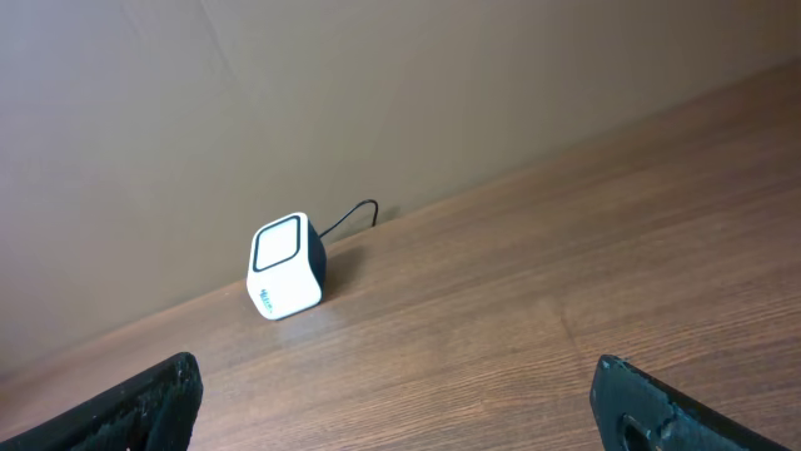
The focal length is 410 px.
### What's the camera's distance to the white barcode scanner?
Roughly 52.1 centimeters.

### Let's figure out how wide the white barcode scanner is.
Roughly 10.9 centimeters.

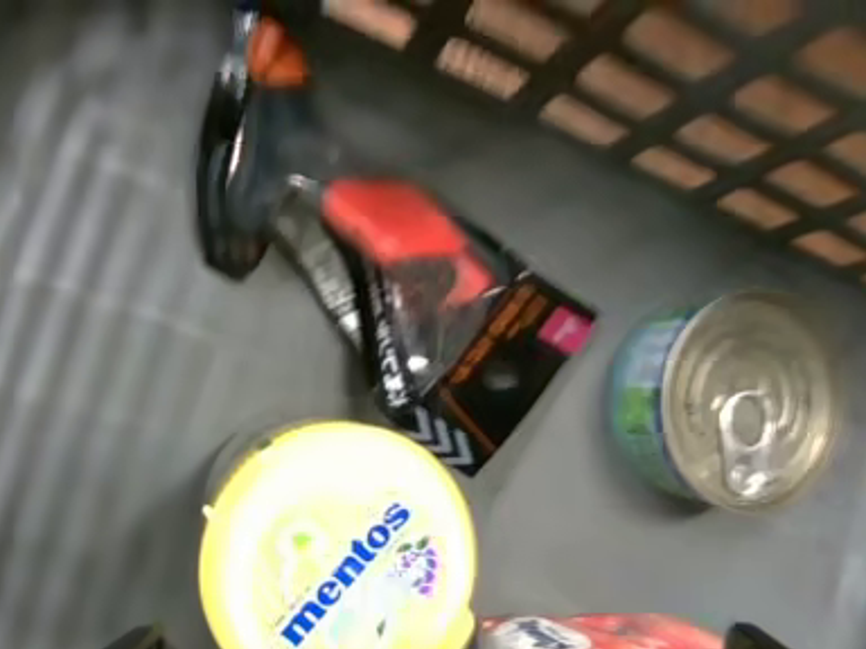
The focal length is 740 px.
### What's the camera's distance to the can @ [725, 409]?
Roughly 24.3 centimeters.

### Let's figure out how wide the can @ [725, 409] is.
Roughly 8.1 centimeters.

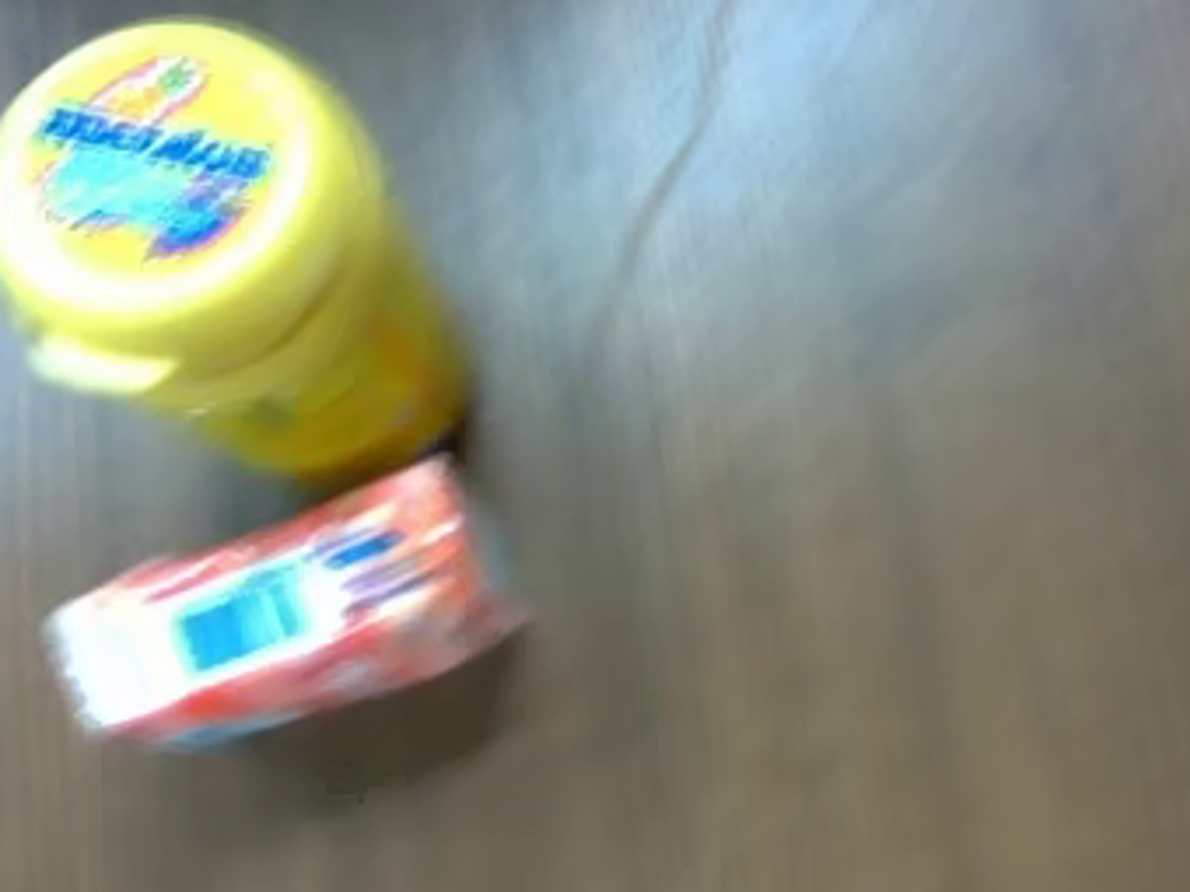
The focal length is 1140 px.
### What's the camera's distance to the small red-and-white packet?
Roughly 19.9 centimeters.

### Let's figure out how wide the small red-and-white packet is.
Roughly 3.5 centimeters.

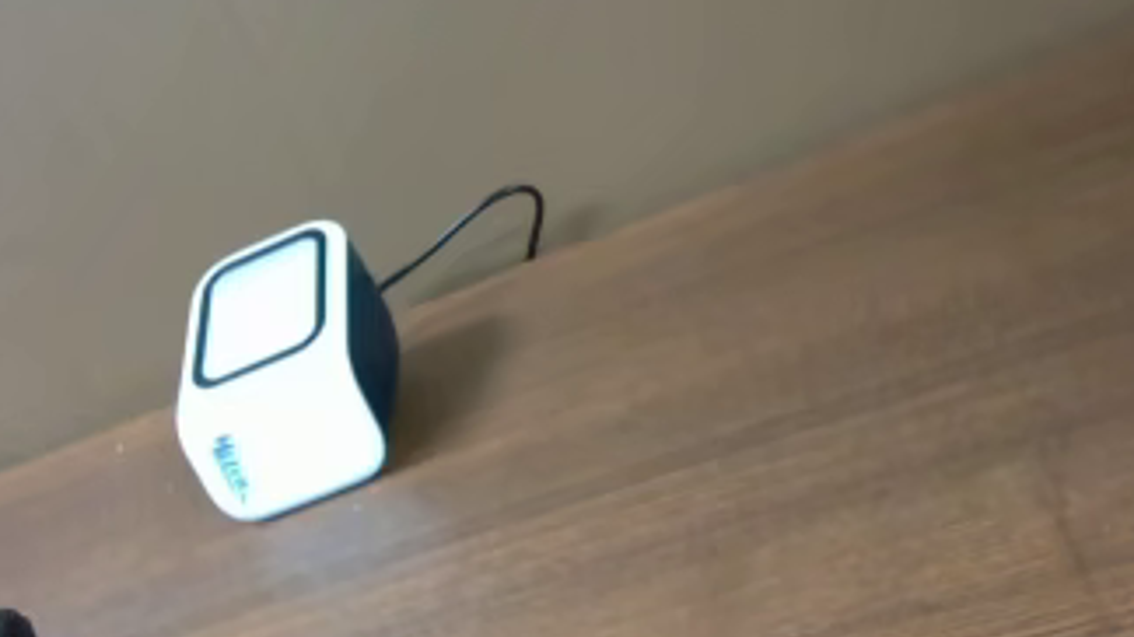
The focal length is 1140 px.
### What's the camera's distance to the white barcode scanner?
Roughly 52.2 centimeters.

